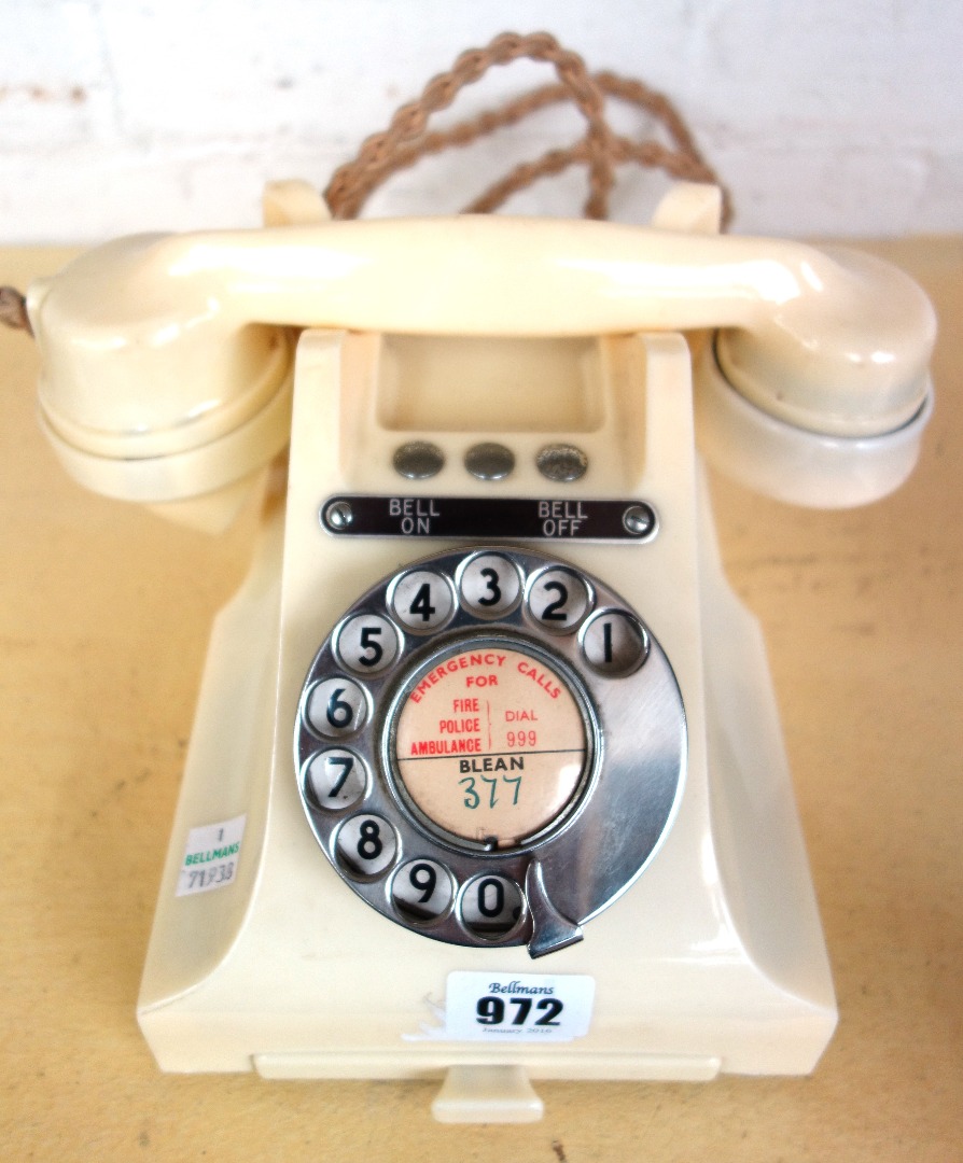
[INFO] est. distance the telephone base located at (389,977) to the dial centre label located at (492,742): 5.3 centimeters
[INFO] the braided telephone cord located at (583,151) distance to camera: 45.9 centimeters
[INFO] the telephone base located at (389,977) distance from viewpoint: 33.2 centimeters
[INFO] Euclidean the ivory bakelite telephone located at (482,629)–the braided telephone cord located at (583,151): 18.3 centimeters
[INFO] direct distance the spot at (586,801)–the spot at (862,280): 13.3 centimeters
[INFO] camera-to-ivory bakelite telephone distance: 33.2 centimeters
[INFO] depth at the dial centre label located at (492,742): 32.4 centimeters
